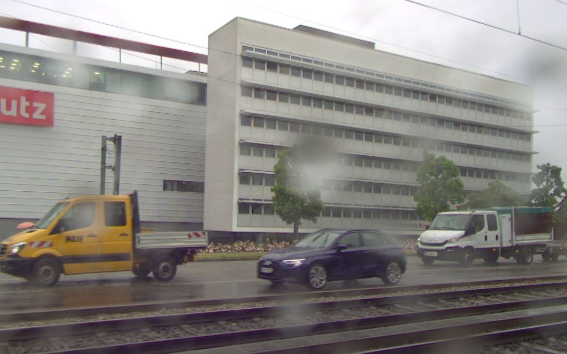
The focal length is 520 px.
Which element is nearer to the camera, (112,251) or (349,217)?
(112,251)

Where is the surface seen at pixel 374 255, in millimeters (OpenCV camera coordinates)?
(2329, 1977, 13891)

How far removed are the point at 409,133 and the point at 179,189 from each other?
34123 millimetres

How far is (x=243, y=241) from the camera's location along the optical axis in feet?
104

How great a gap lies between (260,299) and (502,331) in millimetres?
4193

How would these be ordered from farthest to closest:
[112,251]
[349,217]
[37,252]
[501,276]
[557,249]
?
[349,217] → [557,249] → [501,276] → [112,251] → [37,252]

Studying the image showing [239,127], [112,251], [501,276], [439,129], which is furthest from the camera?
[439,129]

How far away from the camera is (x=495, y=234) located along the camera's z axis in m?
22.9

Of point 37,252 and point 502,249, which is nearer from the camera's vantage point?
point 37,252

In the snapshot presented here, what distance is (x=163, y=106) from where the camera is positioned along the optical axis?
246 ft

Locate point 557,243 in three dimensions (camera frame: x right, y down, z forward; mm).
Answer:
(12608, 3024, 26172)

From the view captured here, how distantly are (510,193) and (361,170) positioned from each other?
18136 mm

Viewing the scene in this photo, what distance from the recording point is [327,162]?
231 feet

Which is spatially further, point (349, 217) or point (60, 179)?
point (349, 217)

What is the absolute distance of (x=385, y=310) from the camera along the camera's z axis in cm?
962

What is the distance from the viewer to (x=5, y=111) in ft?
202

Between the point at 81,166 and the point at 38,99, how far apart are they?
9968 millimetres

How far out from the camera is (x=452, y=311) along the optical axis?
9.38 metres

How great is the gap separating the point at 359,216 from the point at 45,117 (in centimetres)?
4400

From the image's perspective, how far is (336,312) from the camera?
9.20 m

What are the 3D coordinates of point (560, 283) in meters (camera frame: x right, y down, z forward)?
(7.11, 2.70, 14.53)

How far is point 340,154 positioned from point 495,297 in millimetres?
60462

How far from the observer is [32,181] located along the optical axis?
63591 mm
